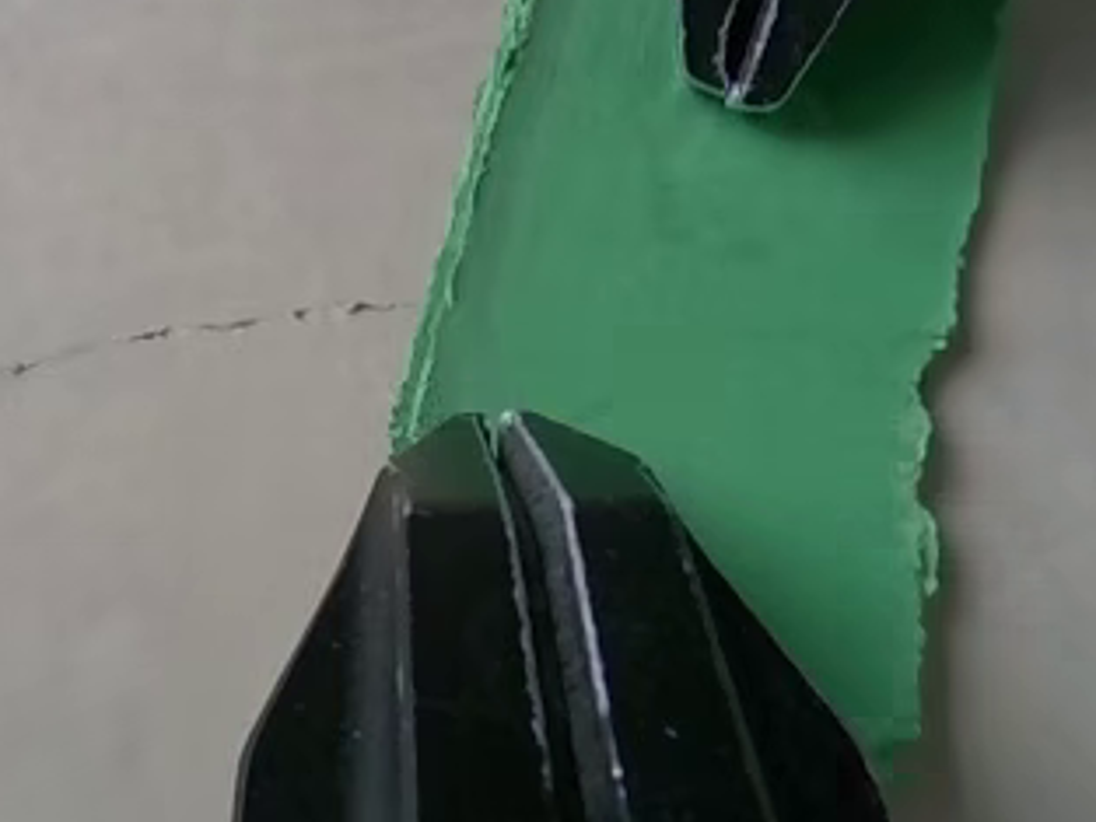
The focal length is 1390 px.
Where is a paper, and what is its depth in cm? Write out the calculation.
Location: (688, 278)
Opposite edges: (435, 275), (947, 335)
Apparent span = sqrt((947 - 435)^2 + (335 - 275)^2) = 516 px
True span: about 4.1 cm
Depth = focal length * true span / apparent span = 1390 * 4.1 / 516 = 11.0 cm
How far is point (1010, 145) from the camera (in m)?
0.118
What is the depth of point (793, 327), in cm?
11.0
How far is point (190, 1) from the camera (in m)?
0.129
